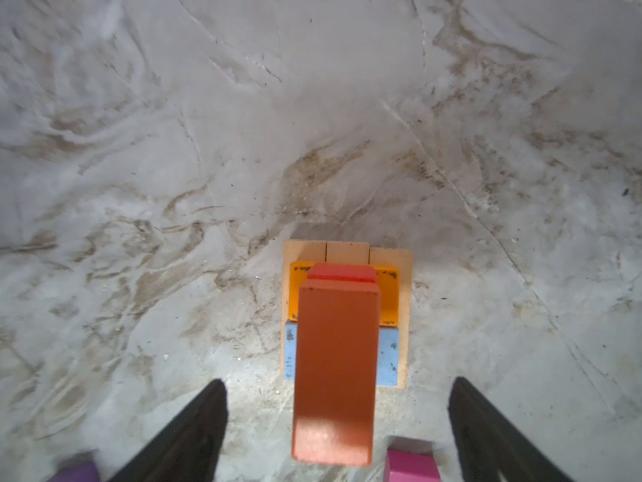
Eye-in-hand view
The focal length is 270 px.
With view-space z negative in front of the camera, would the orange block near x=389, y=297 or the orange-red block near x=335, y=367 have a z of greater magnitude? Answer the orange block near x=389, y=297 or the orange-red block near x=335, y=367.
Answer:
the orange block
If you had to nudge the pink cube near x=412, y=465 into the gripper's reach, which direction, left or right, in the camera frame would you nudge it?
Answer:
left
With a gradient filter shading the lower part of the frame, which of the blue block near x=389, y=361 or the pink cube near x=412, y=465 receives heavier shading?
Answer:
the pink cube
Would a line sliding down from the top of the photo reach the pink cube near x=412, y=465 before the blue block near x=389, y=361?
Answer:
no
